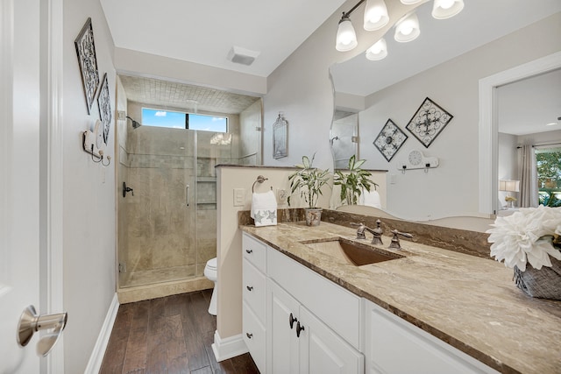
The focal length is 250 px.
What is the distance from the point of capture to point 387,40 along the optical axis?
1.48 m

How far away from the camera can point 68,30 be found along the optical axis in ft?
3.58

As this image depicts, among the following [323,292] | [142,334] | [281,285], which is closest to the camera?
[323,292]

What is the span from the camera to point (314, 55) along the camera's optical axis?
214cm

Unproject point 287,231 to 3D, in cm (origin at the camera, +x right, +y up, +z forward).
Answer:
(4, -29, 157)

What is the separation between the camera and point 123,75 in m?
2.63

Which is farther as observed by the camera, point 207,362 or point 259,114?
point 259,114

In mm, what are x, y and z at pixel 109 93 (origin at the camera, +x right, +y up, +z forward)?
(-1443, 790, 2074)

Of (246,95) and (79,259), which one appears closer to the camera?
(79,259)

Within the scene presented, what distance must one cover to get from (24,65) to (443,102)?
4.71ft

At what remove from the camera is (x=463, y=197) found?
109 cm

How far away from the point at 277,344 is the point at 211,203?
2.43m

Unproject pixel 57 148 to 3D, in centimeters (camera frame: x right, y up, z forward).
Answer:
(-71, 12, 79)

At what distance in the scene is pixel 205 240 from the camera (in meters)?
3.29

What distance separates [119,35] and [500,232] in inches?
117

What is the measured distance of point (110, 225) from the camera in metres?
2.24

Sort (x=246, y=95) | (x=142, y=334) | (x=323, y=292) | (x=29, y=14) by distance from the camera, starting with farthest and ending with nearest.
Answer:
(x=246, y=95) > (x=142, y=334) > (x=323, y=292) > (x=29, y=14)

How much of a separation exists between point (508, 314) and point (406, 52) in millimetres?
1293

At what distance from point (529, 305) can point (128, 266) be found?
129 inches

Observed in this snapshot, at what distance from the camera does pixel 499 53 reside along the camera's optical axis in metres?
0.96

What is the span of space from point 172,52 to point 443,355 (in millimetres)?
2983

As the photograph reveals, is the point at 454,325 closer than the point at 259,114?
Yes

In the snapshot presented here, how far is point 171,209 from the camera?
3172 millimetres
